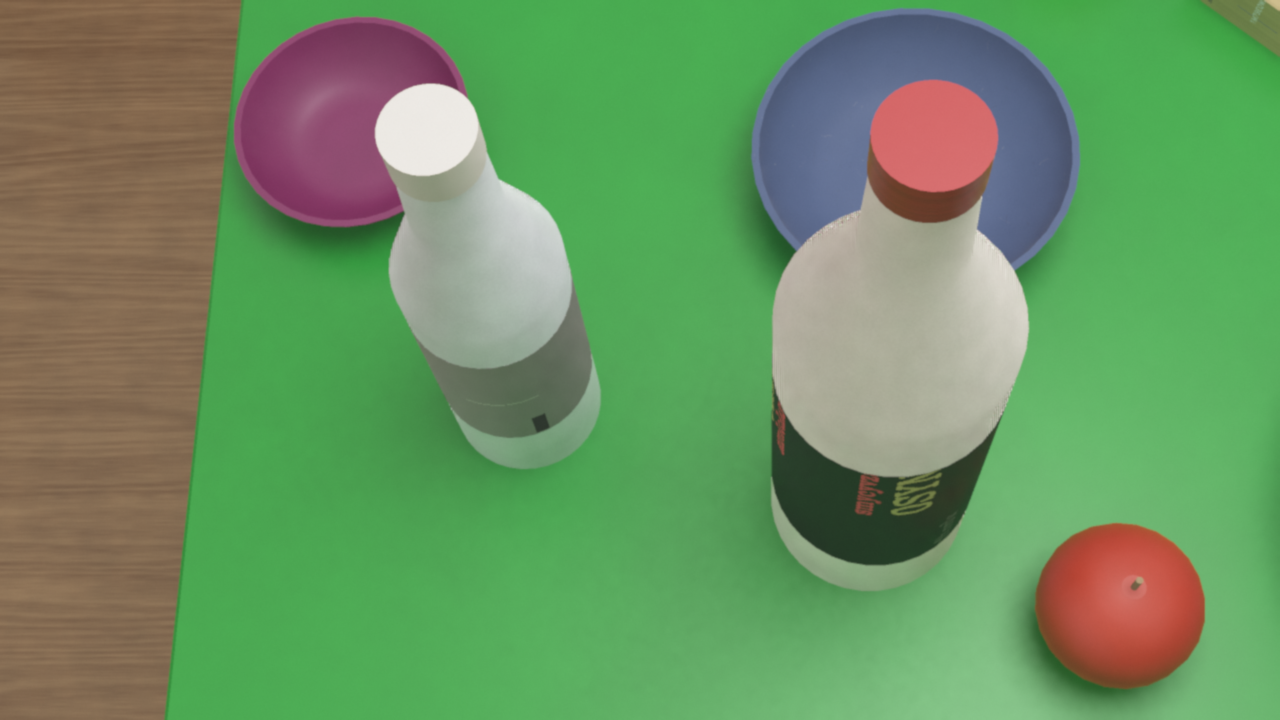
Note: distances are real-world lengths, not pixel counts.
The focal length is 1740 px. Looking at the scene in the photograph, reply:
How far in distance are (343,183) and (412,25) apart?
0.279 ft

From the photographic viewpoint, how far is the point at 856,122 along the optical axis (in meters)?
0.750

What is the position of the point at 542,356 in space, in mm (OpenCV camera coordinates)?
(-34, -1, 610)

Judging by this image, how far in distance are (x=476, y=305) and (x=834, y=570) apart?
7.38 inches

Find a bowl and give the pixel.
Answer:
[332,117]

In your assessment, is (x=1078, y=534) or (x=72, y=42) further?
(x=72, y=42)

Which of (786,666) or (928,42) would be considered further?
(928,42)

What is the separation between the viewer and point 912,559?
0.645 metres

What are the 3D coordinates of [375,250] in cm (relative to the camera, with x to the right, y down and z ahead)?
(-11.4, -4.7, 74.8)

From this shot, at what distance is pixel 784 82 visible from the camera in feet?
2.395

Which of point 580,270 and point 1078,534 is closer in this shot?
point 1078,534

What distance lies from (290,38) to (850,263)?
370 millimetres

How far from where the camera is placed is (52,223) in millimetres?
1756

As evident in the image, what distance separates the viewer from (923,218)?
0.422 metres

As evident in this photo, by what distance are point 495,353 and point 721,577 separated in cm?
15.4

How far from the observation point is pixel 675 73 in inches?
30.30

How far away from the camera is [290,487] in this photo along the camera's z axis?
71.2cm

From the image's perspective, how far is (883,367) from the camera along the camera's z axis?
0.488m
